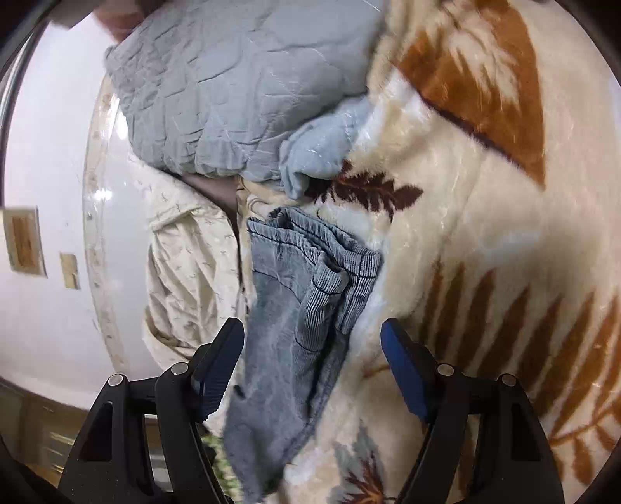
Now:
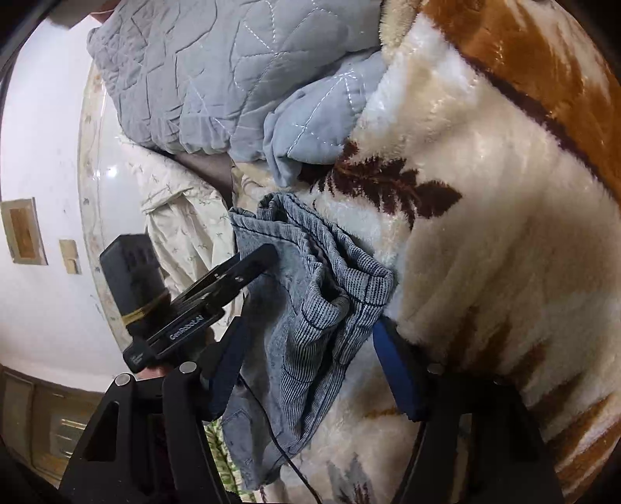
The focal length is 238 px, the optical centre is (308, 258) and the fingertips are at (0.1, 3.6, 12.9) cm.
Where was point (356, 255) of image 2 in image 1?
[351, 244]
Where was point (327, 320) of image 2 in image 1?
[333, 285]
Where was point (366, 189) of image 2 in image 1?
[358, 196]
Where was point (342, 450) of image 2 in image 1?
[348, 422]
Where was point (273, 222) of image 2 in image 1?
[281, 229]
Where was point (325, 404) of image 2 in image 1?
[330, 380]
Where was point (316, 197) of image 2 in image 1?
[319, 207]
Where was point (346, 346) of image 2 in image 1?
[346, 316]
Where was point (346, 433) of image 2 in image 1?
[351, 402]
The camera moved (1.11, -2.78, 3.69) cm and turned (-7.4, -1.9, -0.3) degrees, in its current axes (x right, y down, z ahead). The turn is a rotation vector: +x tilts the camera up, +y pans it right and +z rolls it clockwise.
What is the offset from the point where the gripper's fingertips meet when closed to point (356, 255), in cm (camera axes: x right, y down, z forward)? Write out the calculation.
Same point in image 1: (351, 244)
Lens distortion: small
Without the rotation = (351, 244) rotated by (7.4, 1.9, 0.3) degrees = (360, 213)
Disparity in y = 213 − 255 = -42 px
Pixels from centre = 213 − 258 = -45 px
Depth = (focal length × move down − pixels from centre × move ahead) / disparity = (238 × (-2.78) − (-45) × 3.69) / (-42) = (-661.64 − (-166.05)) / (-42) = -495.59 / (-42) = 11.8 cm
Right of the camera = (x − centre x) × depth / focal length = (356 − 308) × 11.8 / 238 = 2.4 cm
Down from the camera = (y − centre y) × depth / focal length = (255 − 258) × 11.8 / 238 = -0.1 cm
Offset = (right, down, depth) − fingertips = (2.4, -0.1, 11.8) − (0.1, 3.6, 12.9) = (2.3, -3.7, -1.1) cm
If I closed now, would that point be between the fingertips? no
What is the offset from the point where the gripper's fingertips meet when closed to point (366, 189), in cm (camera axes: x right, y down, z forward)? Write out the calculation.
Same point in image 1: (358, 196)
Lens distortion: small
Without the rotation = (358, 196) rotated by (7.4, 1.9, 0.3) degrees = (369, 161)
Disparity in y = 161 − 189 = -28 px
Pixels from centre = 161 − 258 = -97 px
Depth = (focal length × move down − pixels from centre × move ahead) / disparity = (238 × (-2.78) − (-97) × 3.69) / (-28) = (-661.64 − (-357.93)) / (-28) = -303.71 / (-28) = 10.8 cm
Right of the camera ≈ 2.8 cm
Down from the camera ≈ -3.3 cm
Offset = (right, down, depth) − fingertips = (2.8, -3.3, 10.8) − (0.1, 3.6, 12.9) = (2.7, -6.9, -2.1) cm
If I closed now, would that point be between the fingertips? no
